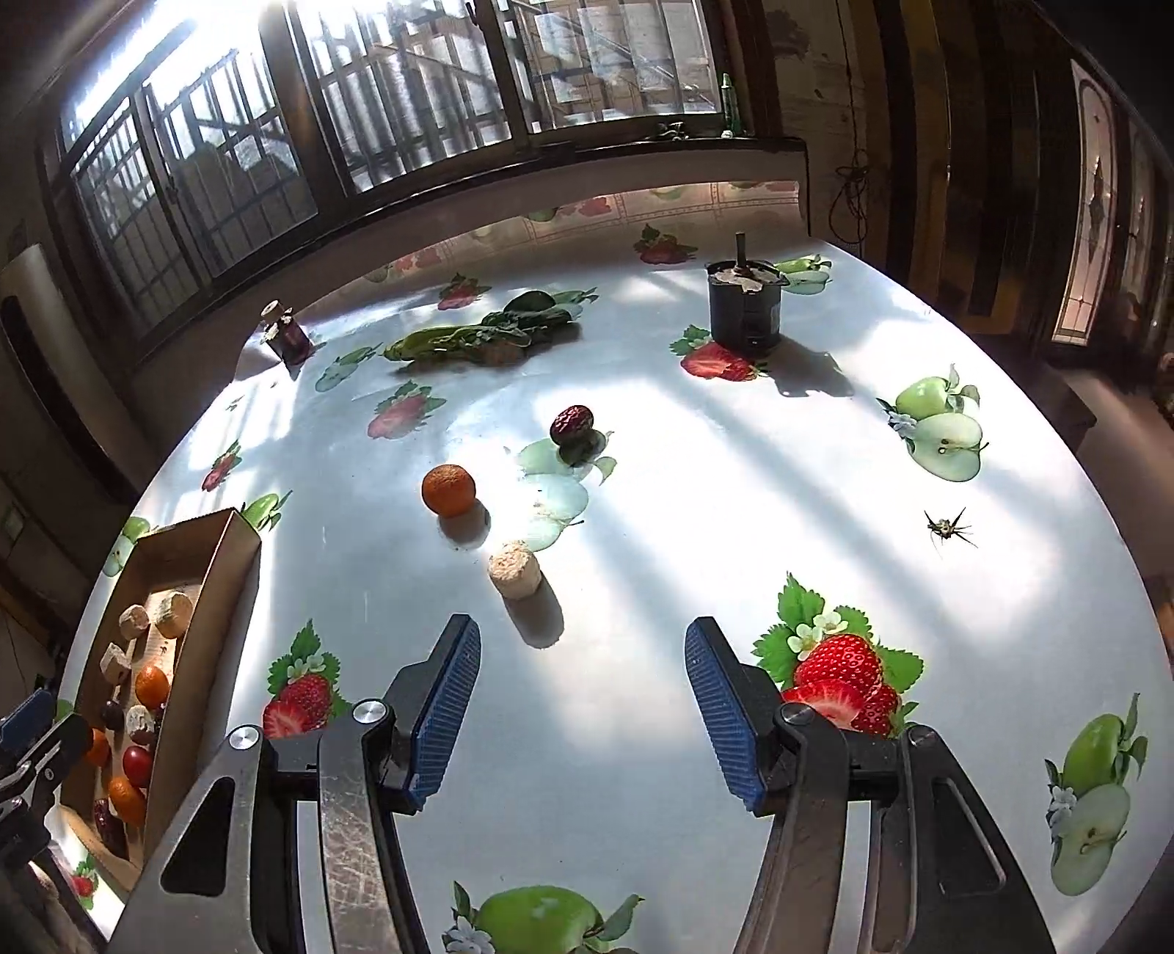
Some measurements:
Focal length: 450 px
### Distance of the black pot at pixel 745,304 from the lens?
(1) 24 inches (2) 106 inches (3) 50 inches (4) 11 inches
4

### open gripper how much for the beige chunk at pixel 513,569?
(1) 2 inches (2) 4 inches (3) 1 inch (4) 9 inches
3

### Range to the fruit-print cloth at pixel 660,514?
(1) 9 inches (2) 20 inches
1

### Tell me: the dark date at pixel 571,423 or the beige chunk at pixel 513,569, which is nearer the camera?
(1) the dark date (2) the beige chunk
2

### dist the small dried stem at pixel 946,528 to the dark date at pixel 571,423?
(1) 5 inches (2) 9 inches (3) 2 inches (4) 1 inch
2

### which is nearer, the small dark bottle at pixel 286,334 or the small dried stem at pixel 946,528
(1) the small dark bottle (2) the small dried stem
2

